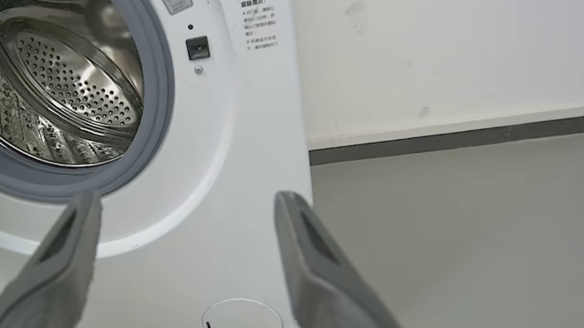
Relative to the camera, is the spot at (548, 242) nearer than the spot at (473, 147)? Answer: Yes
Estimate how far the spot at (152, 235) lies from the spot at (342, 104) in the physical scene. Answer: About 26.6 in
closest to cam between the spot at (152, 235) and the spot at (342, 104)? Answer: The spot at (152, 235)
